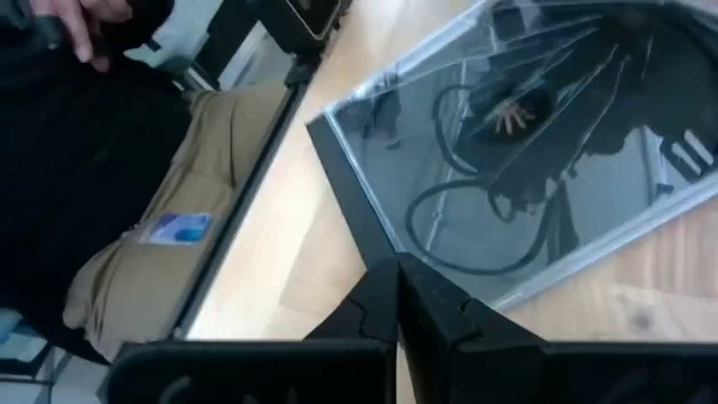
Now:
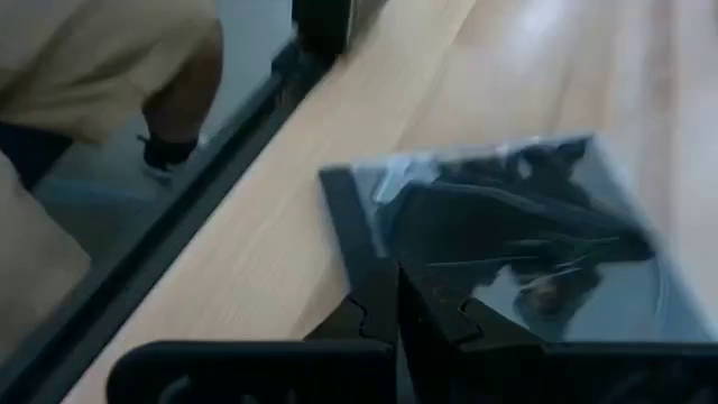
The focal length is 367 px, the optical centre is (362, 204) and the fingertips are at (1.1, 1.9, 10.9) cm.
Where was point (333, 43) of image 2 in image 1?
[316, 48]
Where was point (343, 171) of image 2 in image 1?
[322, 117]
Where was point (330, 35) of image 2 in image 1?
[306, 43]
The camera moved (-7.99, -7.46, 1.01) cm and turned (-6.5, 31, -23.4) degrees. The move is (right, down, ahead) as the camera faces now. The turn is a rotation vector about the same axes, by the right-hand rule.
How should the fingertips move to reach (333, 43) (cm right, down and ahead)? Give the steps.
Same point in image 1: (316, 48)
Lens distortion: small
With the camera's turn undone = (316, 48) rotated by (6.5, -31, 23.4) degrees = (175, -95)
Parallax in x = 175 - 333 = -158 px
Pixels from centre = 175 - 362 = -187 px
Depth = (focal length * move right - pixels from centre * move ahead) / parallax = (367 * (-7.99) - (-187) * 1.01) / (-158) = (-2932.33 - (-188.87)) / (-158) = -2743.46 / (-158) = 17.4 cm
Right of the camera = (x - centre x) * depth / focal length = (333 - 362) * 17.4 / 367 = -1.4 cm
Down from the camera = (y - centre y) * depth / focal length = (43 - 204) * 17.4 / 367 = -7.6 cm
From the fingertips = (right, down, depth) - fingertips = (-1.4, -7.6, 17.4) - (1.1, 1.9, 10.9) = (-2.5, -9.5, 6.5) cm
Between the fingers? no
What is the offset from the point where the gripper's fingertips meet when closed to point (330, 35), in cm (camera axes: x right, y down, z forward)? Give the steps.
Same point in image 1: (306, 43)
Lens distortion: small
With the camera's turn undone = (306, 43) rotated by (6.5, -31, 23.4) degrees = (164, -111)
Parallax in x = 164 - 330 = -166 px
Pixels from centre = 164 - 362 = -198 px
Depth = (focal length * move right - pixels from centre * move ahead) / parallax = (367 * (-7.99) - (-198) * 1.01) / (-166) = (-2932.33 - (-199.98)) / (-166) = -2732.35 / (-166) = 16.5 cm
Right of the camera = (x - centre x) * depth / focal length = (330 - 362) * 16.5 / 367 = -1.4 cm
Down from the camera = (y - centre y) * depth / focal length = (35 - 204) * 16.5 / 367 = -7.6 cm
From the fingertips = (right, down, depth) - fingertips = (-1.4, -7.6, 16.5) - (1.1, 1.9, 10.9) = (-2.5, -9.5, 5.6) cm
Between the fingers? no
